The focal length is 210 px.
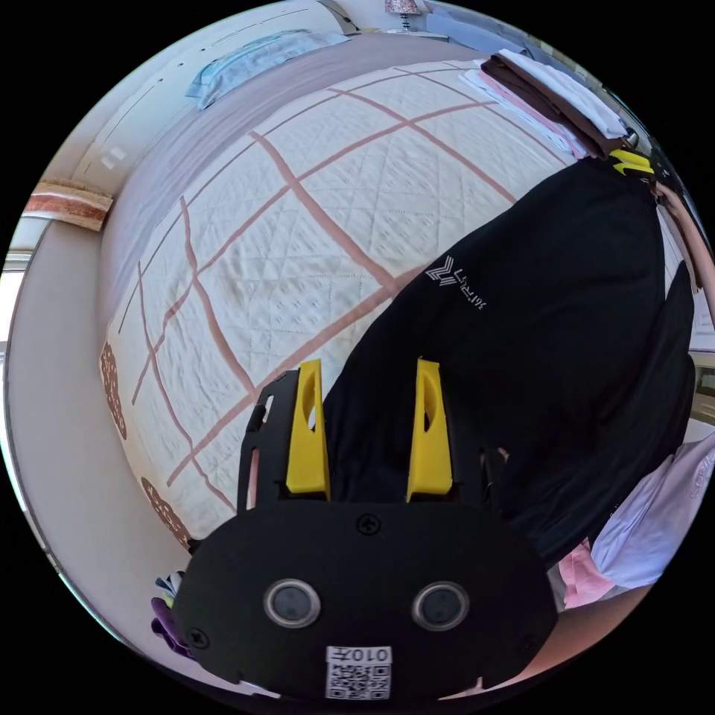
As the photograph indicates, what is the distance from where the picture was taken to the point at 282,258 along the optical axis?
0.633 ft

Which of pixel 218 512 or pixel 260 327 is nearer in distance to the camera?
pixel 260 327

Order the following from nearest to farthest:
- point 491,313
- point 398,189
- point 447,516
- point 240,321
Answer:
1. point 447,516
2. point 491,313
3. point 398,189
4. point 240,321

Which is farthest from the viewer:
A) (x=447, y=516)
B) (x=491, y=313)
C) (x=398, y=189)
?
(x=398, y=189)

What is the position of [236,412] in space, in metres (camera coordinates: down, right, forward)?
(0.056, -0.145, 0.215)

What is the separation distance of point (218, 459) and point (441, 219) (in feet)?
1.268

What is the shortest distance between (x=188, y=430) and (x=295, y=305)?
9.98 inches

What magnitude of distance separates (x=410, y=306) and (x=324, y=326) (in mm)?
79

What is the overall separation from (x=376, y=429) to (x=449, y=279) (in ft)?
0.432

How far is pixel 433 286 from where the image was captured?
0.145 m

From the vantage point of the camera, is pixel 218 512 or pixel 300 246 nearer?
pixel 300 246

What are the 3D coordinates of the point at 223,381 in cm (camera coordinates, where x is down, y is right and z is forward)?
(2.0, -16.4, 21.7)

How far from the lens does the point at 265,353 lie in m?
0.202

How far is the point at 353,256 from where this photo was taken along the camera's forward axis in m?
0.179

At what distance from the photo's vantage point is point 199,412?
23.0 cm

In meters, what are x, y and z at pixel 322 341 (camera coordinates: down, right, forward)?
(-0.021, -0.035, 0.189)

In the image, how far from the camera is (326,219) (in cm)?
18.2

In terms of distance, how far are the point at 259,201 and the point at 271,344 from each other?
189 mm

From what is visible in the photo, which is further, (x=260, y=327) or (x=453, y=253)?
(x=260, y=327)

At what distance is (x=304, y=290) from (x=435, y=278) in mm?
119

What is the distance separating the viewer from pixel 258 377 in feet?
0.674

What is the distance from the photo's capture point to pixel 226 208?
209 millimetres

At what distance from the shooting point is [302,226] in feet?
0.614
